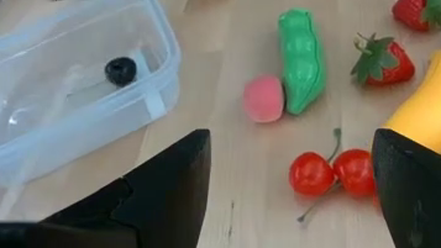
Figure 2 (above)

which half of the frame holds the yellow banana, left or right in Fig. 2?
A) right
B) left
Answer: A
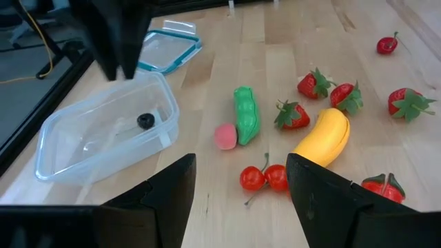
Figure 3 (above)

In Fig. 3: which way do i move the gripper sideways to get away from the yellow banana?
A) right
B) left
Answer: B
